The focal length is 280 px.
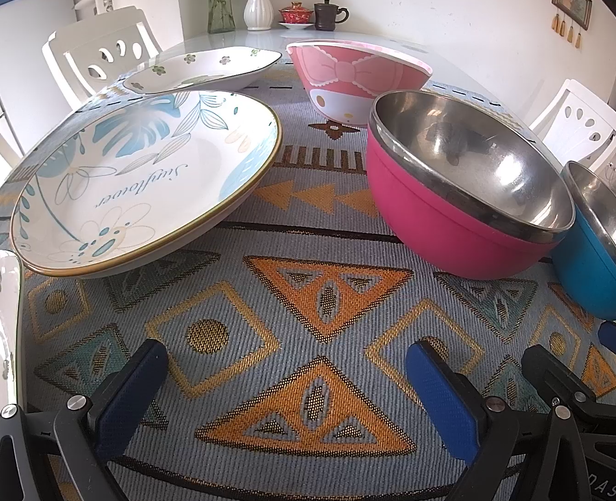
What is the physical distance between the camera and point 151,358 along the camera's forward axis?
87 millimetres

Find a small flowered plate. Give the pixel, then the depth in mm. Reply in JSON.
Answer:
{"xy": [204, 69], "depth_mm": 320}

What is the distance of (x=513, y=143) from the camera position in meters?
0.135

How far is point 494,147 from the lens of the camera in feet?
0.464

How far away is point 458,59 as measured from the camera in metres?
0.762

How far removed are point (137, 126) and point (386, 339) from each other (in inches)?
9.92

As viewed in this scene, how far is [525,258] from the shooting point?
94 millimetres

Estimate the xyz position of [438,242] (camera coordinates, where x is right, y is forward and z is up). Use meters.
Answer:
(0.053, 0.106, 0.004)

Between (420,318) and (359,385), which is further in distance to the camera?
(420,318)

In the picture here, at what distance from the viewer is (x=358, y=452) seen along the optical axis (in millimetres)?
87

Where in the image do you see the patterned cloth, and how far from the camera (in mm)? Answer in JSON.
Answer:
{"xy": [310, 249], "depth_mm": 145}

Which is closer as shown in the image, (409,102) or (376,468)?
(376,468)

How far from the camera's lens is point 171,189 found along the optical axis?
0.524 feet

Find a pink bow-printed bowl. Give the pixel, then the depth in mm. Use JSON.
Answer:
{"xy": [356, 78], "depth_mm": 181}

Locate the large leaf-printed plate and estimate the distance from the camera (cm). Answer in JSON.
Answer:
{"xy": [139, 175], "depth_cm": 16.9}

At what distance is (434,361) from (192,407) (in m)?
0.094

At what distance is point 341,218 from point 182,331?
10.4 centimetres

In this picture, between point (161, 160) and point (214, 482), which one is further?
point (161, 160)

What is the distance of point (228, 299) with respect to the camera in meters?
0.124

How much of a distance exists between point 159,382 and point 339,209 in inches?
5.14

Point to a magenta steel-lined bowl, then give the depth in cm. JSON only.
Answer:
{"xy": [462, 194], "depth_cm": 8.5}

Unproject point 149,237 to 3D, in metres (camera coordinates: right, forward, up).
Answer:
(-0.083, 0.133, 0.008)
